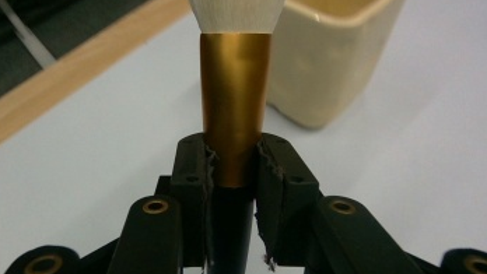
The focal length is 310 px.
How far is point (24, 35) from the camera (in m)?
1.44
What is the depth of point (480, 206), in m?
0.21
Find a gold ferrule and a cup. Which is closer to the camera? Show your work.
Gold ferrule: at (234, 52), depth ≈ 7.4 cm
Cup: at (311, 44), depth ≈ 19.4 cm
Compare the depths: 7.4 < 19.4
Closer: gold ferrule
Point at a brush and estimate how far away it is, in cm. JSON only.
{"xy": [237, 6], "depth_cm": 7.1}
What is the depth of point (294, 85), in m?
0.23
